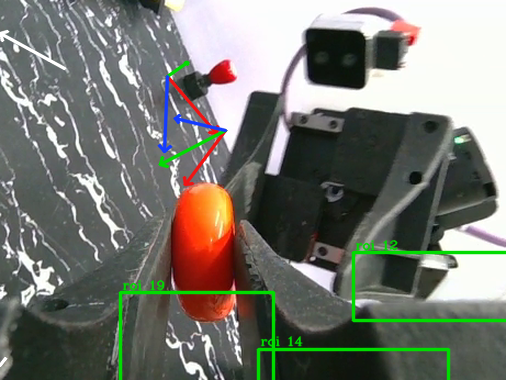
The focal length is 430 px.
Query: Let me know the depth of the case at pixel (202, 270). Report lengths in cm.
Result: Roughly 13.4 centimetres.
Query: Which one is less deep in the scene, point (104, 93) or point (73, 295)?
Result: The closer one is point (73, 295).
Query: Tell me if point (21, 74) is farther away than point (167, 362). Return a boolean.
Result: false
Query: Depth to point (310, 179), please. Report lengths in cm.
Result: Roughly 28.0 centimetres from the viewpoint.
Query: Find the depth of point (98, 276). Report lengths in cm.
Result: It's 9.1 centimetres away.
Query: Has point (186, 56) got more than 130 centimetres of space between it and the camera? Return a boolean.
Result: false
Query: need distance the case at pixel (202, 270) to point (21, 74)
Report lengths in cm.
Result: It comes to 28.2 centimetres.
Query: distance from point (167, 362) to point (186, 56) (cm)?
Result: Roughly 48.7 centimetres in a straight line.
